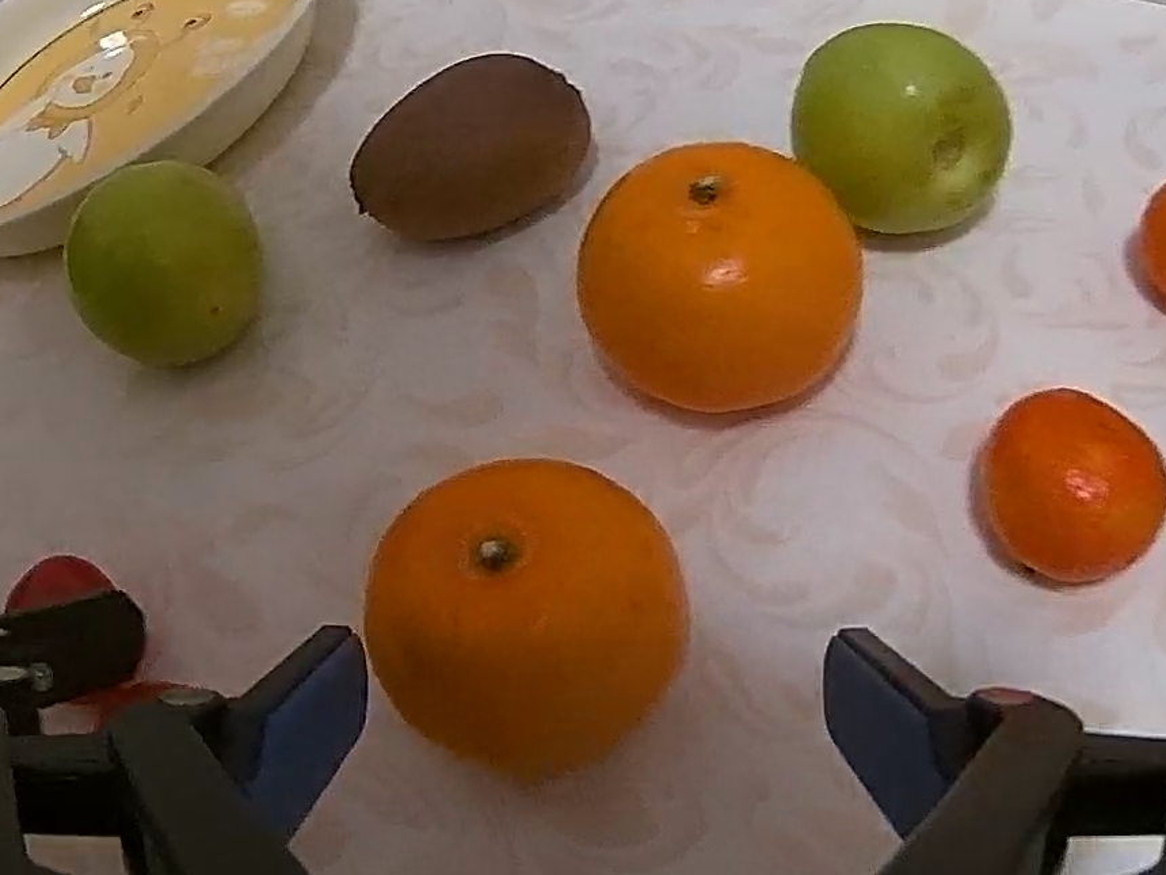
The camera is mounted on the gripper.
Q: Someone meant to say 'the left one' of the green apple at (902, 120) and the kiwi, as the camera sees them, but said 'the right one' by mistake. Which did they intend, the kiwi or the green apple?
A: the kiwi
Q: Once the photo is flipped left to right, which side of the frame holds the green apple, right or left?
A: left
